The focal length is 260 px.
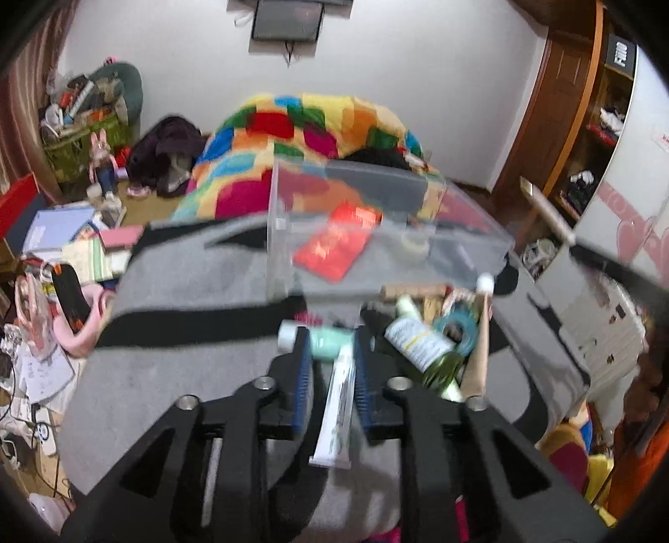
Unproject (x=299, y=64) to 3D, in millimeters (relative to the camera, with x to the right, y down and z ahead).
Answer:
(-225, -1309, 1236)

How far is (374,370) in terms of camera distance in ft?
0.29

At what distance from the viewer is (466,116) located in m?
1.66

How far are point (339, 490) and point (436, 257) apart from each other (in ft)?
0.68

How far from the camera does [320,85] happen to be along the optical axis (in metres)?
1.38

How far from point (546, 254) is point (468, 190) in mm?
1240

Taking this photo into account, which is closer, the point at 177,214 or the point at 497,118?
the point at 177,214

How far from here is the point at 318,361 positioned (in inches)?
7.01

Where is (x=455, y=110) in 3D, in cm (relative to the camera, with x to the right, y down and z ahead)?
(98.0, -129.2, 162.1)

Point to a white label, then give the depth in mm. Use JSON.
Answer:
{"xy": [422, 347], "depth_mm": 151}

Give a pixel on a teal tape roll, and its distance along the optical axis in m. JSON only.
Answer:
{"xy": [458, 330], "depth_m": 0.199}

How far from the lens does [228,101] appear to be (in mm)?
1318

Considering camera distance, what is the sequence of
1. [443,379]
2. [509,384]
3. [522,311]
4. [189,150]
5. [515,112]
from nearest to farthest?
[443,379] → [509,384] → [522,311] → [189,150] → [515,112]

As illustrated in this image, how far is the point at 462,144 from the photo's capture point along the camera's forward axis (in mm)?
1882

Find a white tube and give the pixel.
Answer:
(337, 414)

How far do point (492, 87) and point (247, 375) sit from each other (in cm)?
247.9

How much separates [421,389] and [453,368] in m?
0.09

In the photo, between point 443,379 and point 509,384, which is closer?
point 443,379

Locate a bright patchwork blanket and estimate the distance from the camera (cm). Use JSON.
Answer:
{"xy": [318, 121], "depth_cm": 79.9}

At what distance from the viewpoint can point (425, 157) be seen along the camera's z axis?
1953 millimetres

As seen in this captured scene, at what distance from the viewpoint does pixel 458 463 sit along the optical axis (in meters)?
0.05

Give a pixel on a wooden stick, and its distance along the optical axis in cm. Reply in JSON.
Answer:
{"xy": [481, 334], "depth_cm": 18.8}
